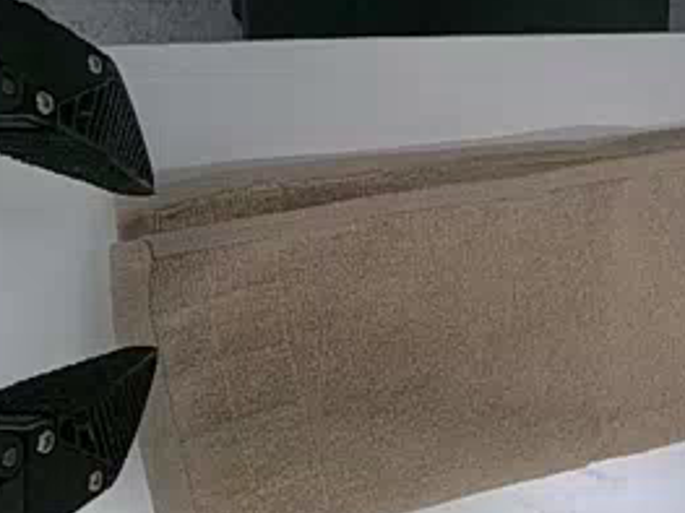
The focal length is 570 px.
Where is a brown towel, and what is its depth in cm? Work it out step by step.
Position in the image: (451, 321)
Edge pixels: (492, 143), (560, 469)
Size in the image = √((560 - 492)² + (469 - 143)²) = 333 px
Real size ≈ 16.9 cm
Depth = focal length × real size / size in the image = 570 × 16.9 / 333 = 28.9 cm
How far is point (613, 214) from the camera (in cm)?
28.0
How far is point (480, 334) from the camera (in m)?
0.27
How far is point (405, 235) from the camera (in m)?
0.25
